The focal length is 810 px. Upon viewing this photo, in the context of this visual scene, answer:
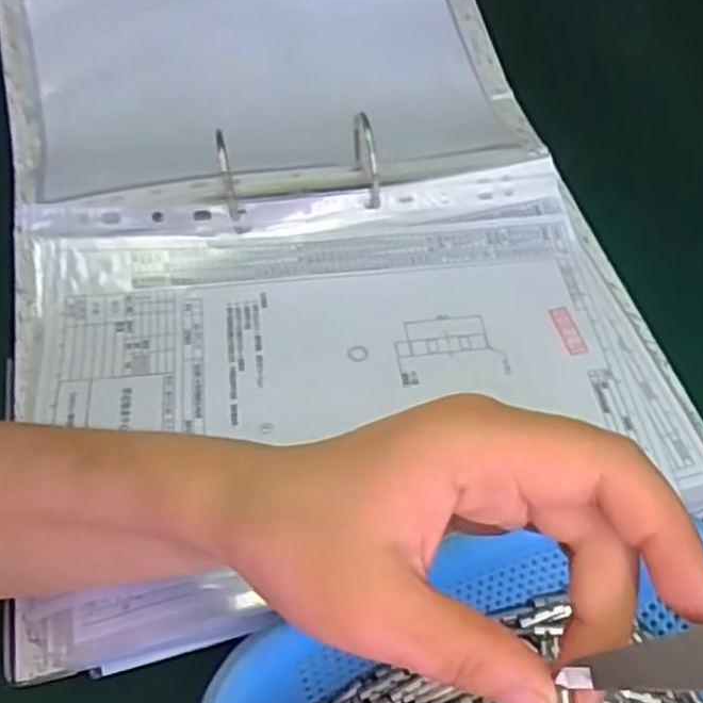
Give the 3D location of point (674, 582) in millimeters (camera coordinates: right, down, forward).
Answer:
(72, 51, 171)

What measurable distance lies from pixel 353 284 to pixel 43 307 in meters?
0.164

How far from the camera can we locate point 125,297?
1.453ft

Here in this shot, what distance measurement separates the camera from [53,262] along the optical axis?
44.1 centimetres

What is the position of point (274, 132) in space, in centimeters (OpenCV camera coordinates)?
(-4.8, -13.8, 54.1)

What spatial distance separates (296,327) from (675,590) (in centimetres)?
29.1

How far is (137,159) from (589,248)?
279mm

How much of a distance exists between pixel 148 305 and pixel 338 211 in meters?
0.117

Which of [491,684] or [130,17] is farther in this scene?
[130,17]

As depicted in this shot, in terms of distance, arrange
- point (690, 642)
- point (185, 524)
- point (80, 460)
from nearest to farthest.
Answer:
point (690, 642) < point (185, 524) < point (80, 460)

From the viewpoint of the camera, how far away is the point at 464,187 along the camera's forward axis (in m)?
0.486

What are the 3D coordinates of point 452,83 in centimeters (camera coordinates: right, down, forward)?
(6.9, -17.8, 56.5)

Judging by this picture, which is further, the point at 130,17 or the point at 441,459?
the point at 130,17

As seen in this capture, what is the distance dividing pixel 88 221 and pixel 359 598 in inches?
12.74

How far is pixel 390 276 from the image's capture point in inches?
18.03

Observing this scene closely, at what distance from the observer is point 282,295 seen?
449 millimetres

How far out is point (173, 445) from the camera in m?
0.245

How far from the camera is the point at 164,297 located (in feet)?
1.455

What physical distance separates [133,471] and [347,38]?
16.85 inches

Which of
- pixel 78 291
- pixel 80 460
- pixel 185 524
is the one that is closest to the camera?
pixel 185 524

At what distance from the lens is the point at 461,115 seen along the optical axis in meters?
0.551

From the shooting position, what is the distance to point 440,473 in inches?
7.41
